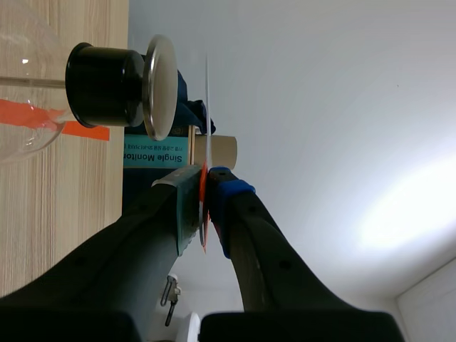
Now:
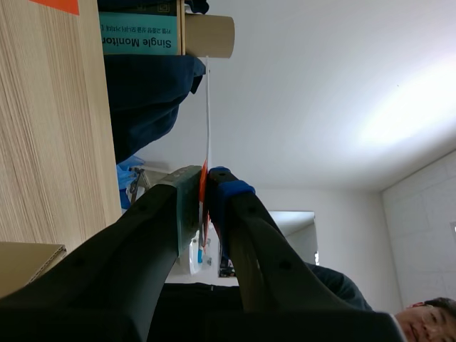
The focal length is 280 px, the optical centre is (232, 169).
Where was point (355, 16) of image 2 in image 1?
[342, 131]
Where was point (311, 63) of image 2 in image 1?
[308, 169]
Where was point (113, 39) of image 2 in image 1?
[132, 155]
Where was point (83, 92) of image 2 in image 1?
[102, 201]
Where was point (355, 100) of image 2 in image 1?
[353, 202]
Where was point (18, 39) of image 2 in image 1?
[61, 164]
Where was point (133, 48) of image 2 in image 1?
[149, 162]
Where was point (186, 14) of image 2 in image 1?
[196, 135]
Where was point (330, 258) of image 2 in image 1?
out of view
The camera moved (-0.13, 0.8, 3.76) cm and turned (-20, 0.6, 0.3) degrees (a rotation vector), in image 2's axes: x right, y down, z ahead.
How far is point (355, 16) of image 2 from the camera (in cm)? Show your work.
In image 1: (342, 131)
Lens distortion: small
Without the rotation = (342, 131) rotated by (20, -0.6, -0.3) degrees = (351, 22)
Disparity in y = 22 - 16 = 6 px, too small to triangulate
Depth ≈ 100.3 cm
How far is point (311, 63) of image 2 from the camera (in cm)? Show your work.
In image 1: (308, 169)
Lens distortion: small
Without the rotation = (308, 169) rotated by (20, -0.6, -0.3) degrees = (309, 67)
Disparity in y = 67 - 63 = 4 px, too small to triangulate
Depth ≈ 120.4 cm
